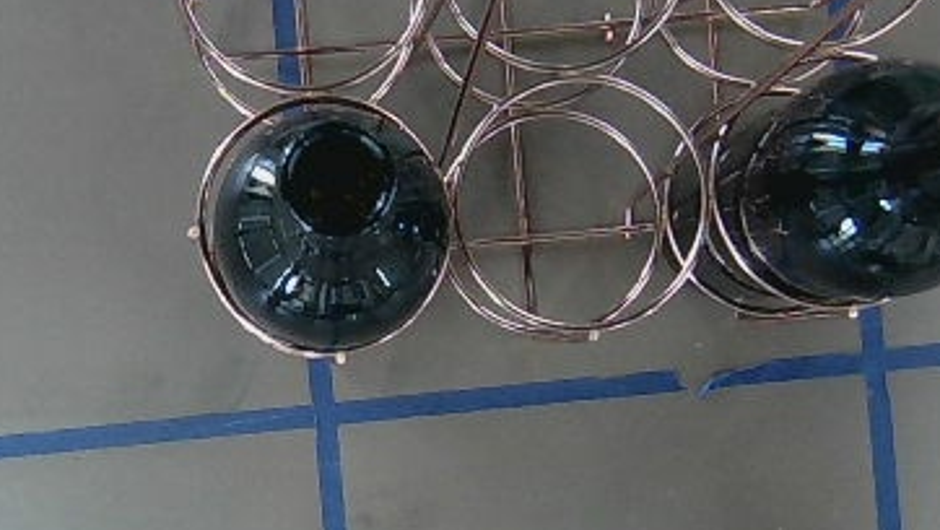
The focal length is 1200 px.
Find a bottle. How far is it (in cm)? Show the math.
Position in the image: (876, 185)
Opposite edges: (928, 65), (931, 286)
Span in pixels = √((931 - 928)² + (286 - 65)²) = 221 px
Real span ≈ 6.4 cm
Depth = focal length · real span / span in pixels = 1200 · 6.4 / 221 = 34.8 cm
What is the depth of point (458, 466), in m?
0.518
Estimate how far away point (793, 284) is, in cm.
39.3
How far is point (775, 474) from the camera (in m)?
0.518
